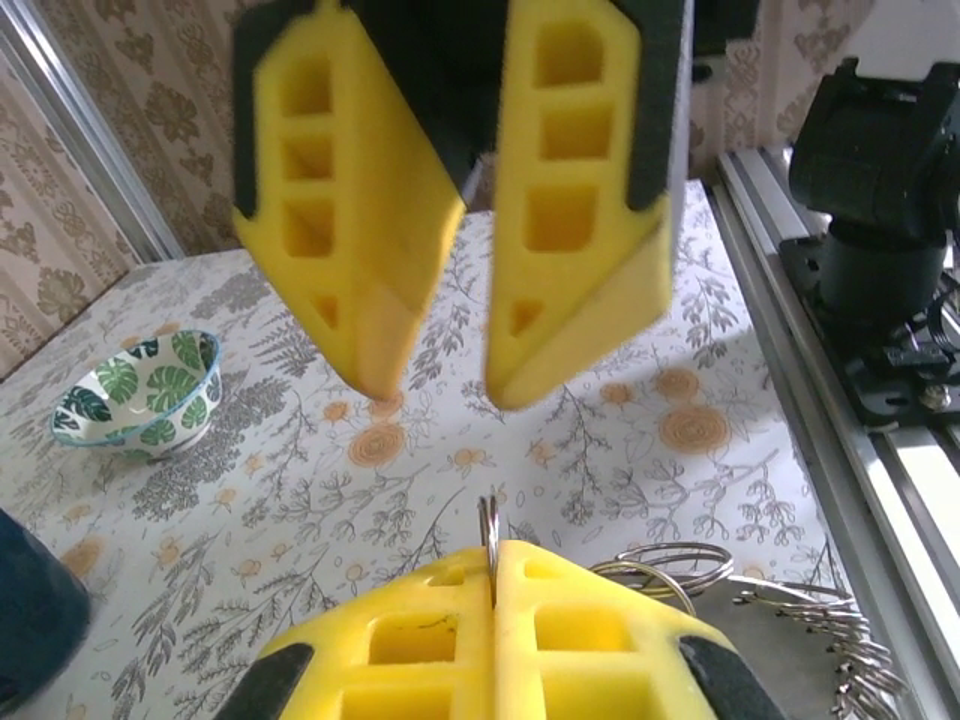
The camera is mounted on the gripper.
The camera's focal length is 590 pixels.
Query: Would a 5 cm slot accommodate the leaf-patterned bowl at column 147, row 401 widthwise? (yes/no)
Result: no
